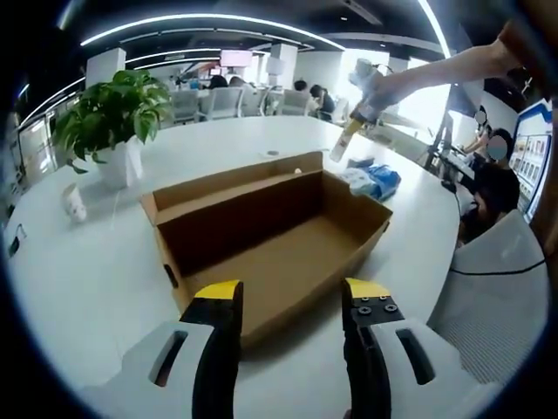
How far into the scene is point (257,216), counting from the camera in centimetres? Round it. 28 centimetres
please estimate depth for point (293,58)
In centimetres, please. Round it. 492 centimetres
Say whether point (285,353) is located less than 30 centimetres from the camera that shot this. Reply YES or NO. YES
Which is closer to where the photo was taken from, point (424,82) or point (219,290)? point (219,290)
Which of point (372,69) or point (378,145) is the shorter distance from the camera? point (372,69)
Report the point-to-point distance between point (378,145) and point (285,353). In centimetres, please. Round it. 106 centimetres
